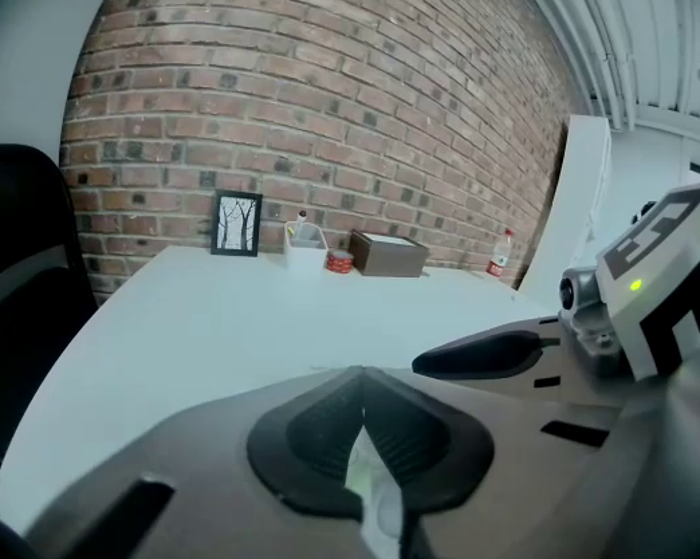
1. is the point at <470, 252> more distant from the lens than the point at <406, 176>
Yes.
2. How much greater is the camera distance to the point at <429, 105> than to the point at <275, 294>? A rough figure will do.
Around 11 centimetres.
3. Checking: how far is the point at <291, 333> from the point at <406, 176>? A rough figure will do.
Around 54 centimetres.
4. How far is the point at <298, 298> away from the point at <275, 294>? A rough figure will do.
Around 4 centimetres.
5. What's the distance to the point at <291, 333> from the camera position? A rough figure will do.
Around 28 centimetres.
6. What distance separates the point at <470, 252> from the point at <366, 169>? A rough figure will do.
Around 61 centimetres.
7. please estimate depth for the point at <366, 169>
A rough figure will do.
Around 51 centimetres.
